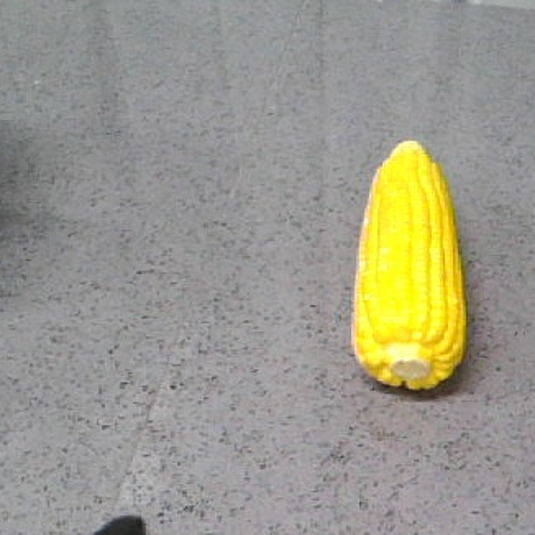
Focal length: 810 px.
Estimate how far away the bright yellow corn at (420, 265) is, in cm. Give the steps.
Physical span ≈ 4.7 cm
Edges: (358, 265), (460, 265)
Span in the image = 460 - 358 = 102 px
Depth = focal length * physical span / span in the image = 810 * 4.7 / 102 = 37.3 cm
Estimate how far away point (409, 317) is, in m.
0.345
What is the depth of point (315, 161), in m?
0.503
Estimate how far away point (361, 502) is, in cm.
32.8
